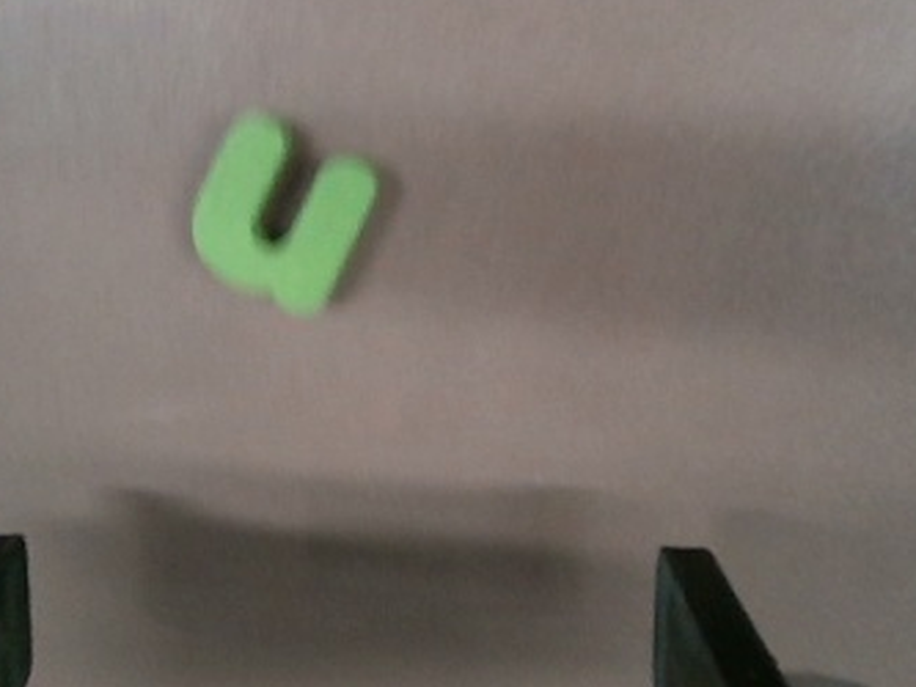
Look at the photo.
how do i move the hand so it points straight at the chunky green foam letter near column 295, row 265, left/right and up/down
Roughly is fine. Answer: Translate 1 cm to the left and 5 cm up.
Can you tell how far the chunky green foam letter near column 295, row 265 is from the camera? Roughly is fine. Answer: It's about 16 cm away.
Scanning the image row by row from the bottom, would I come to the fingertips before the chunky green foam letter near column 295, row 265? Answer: Yes.
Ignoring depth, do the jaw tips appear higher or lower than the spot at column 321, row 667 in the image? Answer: The jaw tips are higher in the image.
